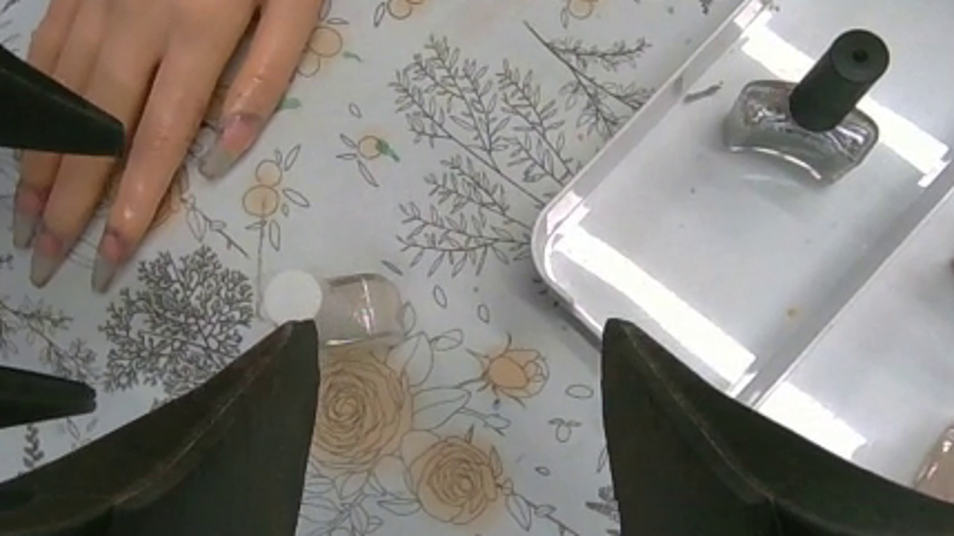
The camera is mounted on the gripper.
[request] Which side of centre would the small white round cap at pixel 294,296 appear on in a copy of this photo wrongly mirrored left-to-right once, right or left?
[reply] Right
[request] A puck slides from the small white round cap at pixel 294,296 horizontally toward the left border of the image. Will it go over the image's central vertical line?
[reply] No
